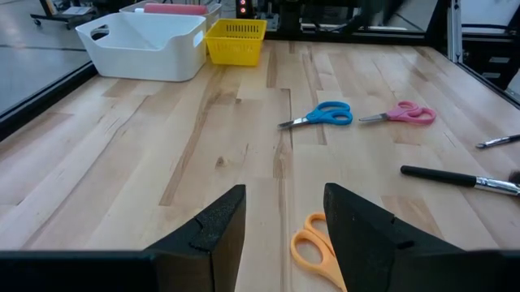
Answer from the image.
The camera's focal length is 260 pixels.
If the rule is 'grab the blue scissors at <336, 116> unless it is closer to the camera than the orange scissors at <327, 268>', should the blue scissors at <336, 116> be grabbed?
yes
Turning the photo 90 degrees so its left edge becomes the bottom, would the blue scissors at <336, 116> be above or below the gripper?
above
